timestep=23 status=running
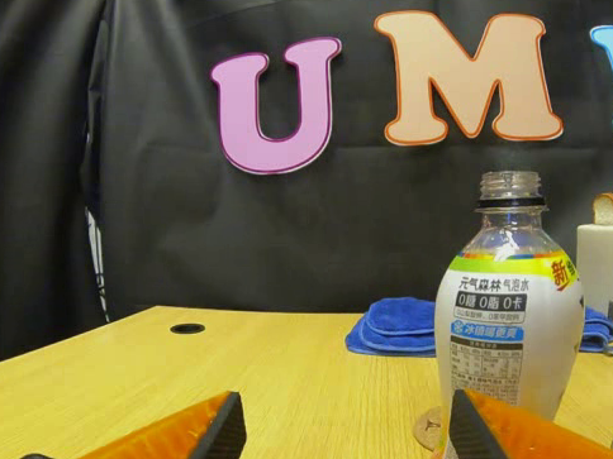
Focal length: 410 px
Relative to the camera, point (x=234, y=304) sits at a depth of 0.791 m.
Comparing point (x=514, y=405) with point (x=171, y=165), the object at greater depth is point (x=171, y=165).
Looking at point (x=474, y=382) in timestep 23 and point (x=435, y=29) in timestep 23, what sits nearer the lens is point (x=474, y=382) in timestep 23.
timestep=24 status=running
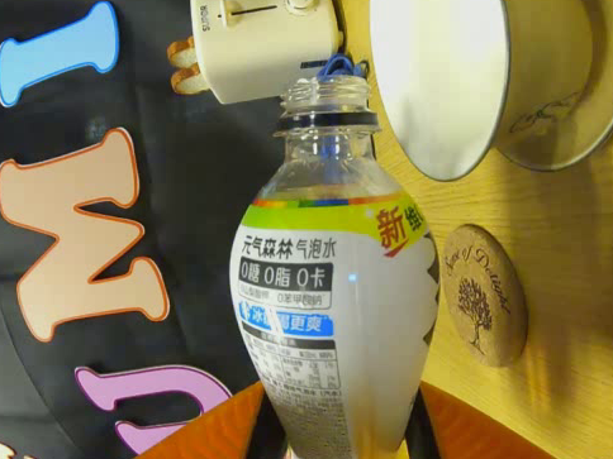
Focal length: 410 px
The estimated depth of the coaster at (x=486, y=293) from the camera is 0.197 m.
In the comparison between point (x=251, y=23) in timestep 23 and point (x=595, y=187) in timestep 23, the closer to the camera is point (x=595, y=187) in timestep 23.
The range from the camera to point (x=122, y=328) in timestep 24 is 0.687 m.
